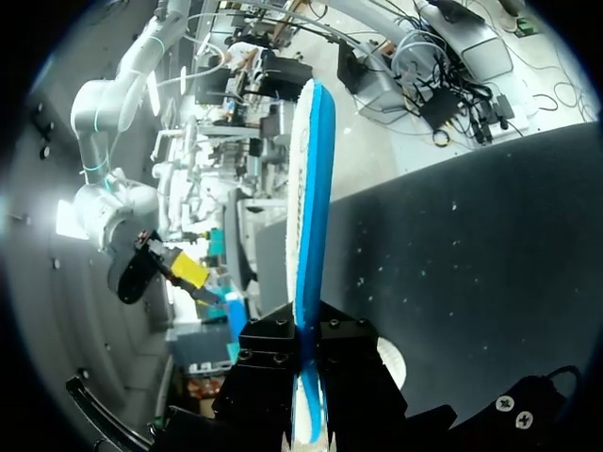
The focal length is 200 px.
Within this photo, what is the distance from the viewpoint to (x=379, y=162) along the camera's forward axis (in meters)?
1.073

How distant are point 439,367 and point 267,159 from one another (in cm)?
235.6

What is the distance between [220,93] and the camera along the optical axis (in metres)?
1.542

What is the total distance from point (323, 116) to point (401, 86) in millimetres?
908

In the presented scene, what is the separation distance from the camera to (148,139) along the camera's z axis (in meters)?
3.143

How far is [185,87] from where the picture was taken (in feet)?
11.797

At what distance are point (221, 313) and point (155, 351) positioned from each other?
3.223 meters

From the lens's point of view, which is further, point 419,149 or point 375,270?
point 419,149

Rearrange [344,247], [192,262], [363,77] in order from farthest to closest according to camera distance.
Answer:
[363,77] > [344,247] > [192,262]

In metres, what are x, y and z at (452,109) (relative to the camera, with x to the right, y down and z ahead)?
(0.588, -0.495, 0.531)

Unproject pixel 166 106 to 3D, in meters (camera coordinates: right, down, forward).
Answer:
(-3.382, -2.990, 3.155)

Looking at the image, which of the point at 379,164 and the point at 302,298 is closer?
the point at 302,298

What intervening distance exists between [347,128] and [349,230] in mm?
1319

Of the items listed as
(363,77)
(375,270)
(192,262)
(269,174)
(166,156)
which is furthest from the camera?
(166,156)

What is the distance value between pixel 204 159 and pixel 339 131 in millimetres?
2945

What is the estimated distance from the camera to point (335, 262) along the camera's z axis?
0.913 ft

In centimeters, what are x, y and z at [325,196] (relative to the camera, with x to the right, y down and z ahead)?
(0.6, -1.2, 6.7)

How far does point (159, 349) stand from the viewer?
9.574ft

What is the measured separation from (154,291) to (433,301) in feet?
18.596

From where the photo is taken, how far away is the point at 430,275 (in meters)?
0.148

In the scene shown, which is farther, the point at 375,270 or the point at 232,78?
the point at 232,78

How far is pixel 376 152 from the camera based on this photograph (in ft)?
3.563

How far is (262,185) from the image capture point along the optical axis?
10.207ft
